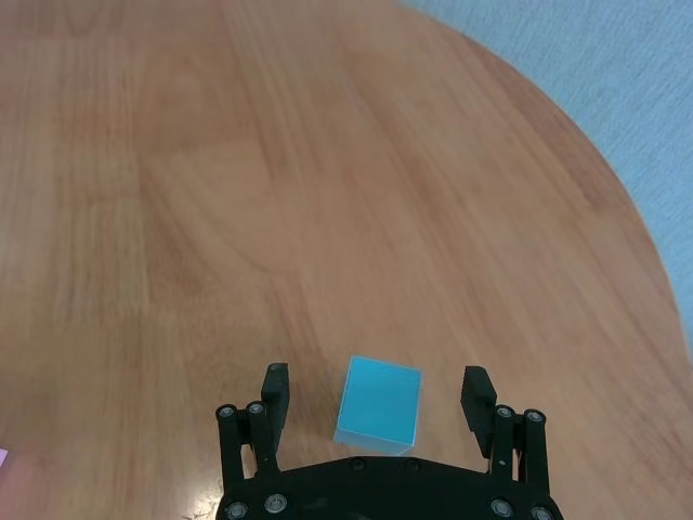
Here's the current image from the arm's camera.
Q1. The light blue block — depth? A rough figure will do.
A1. about 7 inches

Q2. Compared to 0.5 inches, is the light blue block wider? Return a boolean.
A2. true

